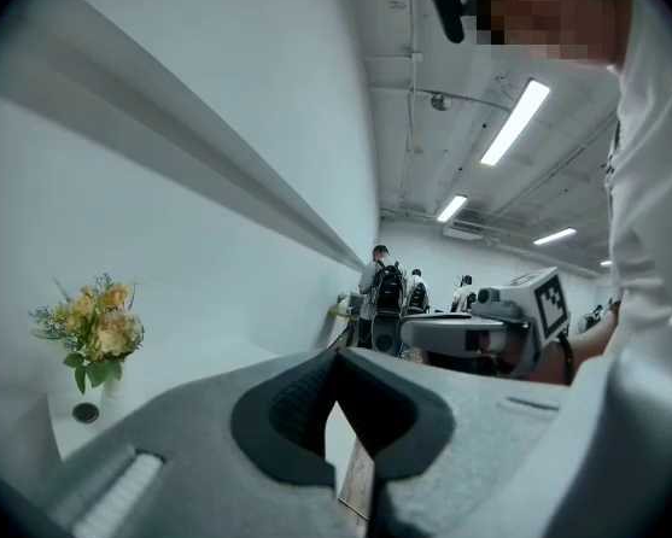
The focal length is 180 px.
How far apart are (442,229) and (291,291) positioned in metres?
4.789

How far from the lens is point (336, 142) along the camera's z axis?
974 mm

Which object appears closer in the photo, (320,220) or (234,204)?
(234,204)

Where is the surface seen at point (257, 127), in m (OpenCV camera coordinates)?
(-0.226, -0.407, 0.419)

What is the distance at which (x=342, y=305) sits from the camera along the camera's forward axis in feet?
8.080

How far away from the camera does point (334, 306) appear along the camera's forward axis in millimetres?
2380

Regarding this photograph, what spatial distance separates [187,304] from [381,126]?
2634mm

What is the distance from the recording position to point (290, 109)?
1.688 ft

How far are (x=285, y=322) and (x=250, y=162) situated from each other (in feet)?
3.270

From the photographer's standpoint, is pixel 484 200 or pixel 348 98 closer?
pixel 348 98

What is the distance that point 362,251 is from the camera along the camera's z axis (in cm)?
275.5

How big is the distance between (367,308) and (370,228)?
1.817 meters

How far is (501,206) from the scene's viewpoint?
10.196 feet

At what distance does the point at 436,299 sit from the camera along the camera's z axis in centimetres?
444.6

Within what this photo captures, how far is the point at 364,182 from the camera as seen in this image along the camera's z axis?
2.012 meters

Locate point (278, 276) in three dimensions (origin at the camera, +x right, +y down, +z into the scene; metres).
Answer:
(-0.328, 0.045, 1.006)

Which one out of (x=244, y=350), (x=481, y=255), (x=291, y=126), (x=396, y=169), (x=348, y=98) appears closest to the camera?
(x=291, y=126)

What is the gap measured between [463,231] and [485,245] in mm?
1116

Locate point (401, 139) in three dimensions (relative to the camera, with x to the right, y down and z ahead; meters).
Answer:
(0.886, -1.762, 2.074)

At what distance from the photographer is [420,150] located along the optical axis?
233.6cm

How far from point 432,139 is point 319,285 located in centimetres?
253.5

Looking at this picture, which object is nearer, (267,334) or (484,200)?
(267,334)

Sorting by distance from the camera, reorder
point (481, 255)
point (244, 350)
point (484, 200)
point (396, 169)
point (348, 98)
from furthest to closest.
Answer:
point (481, 255) → point (484, 200) → point (396, 169) → point (348, 98) → point (244, 350)
